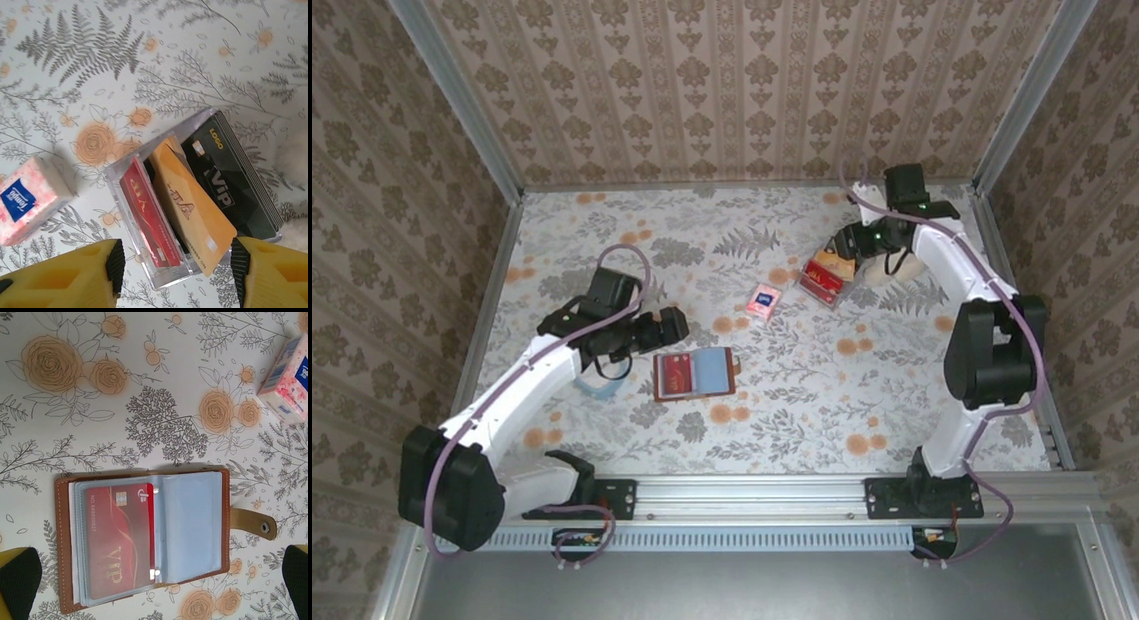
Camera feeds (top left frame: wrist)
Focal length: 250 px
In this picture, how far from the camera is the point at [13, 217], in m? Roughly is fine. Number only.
0.24
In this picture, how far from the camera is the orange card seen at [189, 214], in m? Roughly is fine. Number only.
0.17
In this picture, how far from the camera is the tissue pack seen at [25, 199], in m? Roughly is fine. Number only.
0.24
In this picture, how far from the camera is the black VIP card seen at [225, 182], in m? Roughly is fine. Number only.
0.17
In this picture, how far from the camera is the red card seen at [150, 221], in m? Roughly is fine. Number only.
0.20
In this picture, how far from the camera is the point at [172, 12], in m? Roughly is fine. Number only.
0.27
